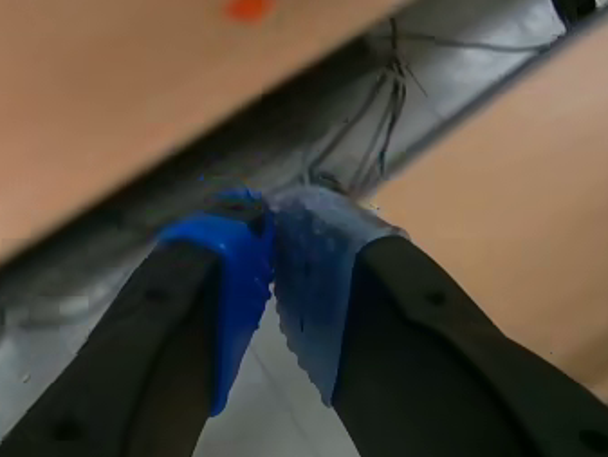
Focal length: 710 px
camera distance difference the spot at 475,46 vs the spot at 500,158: 74 cm
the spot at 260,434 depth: 123 cm
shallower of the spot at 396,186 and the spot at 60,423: the spot at 60,423
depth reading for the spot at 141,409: 7 cm
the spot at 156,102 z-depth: 44 cm
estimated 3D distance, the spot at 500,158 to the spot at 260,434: 91 cm
